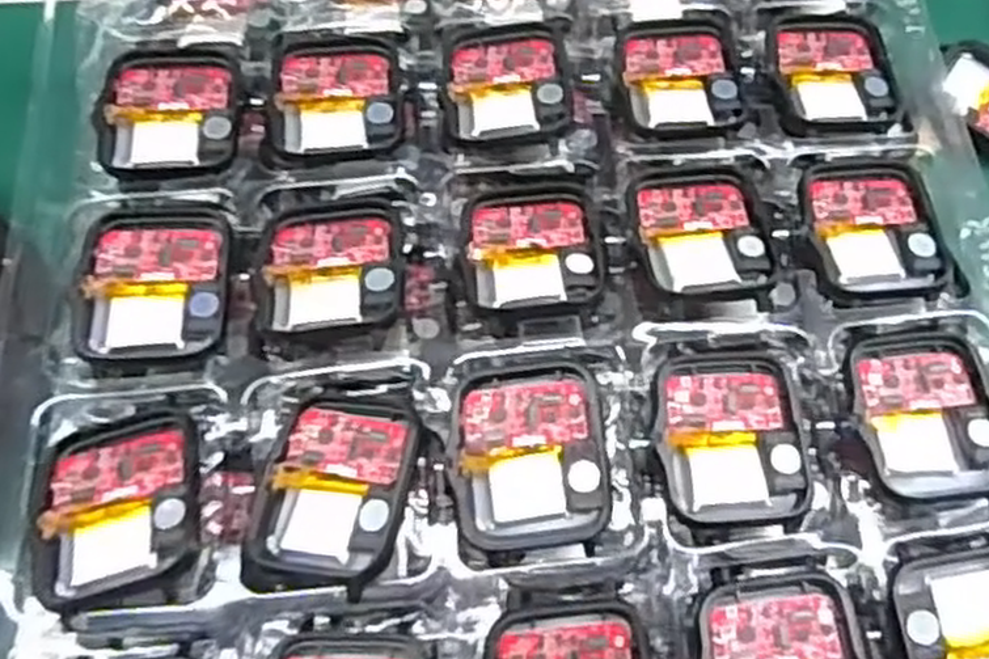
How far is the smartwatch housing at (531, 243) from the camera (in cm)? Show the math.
Opposite edges: (462, 250), (599, 250)
Real size: about 3.8 cm
Size in pixels = 599 - 462 = 137 px
Focal length: about 960 px
Distance = focal length * real size / size in pixels = 960 * 3.8 / 137 = 26.6 cm
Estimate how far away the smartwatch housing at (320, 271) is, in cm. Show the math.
Opposite edges: (257, 271), (401, 271)
Real size: about 3.9 cm
Size in pixels = 401 - 257 = 144 px
Distance = focal length * real size / size in pixels = 960 * 3.9 / 144 = 26.0 cm
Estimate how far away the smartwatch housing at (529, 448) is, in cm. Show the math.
Opposite edges: (528, 367), (528, 550)
Real size: about 4.5 cm
Size in pixels = 550 - 367 = 183 px
Distance = focal length * real size / size in pixels = 960 * 4.5 / 183 = 23.6 cm
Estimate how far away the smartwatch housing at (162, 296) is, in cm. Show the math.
Opposite edges: (79, 287), (226, 287)
Real size: about 3.9 cm
Size in pixels = 226 - 79 = 147 px
Distance = focal length * real size / size in pixels = 960 * 3.9 / 147 = 25.5 cm
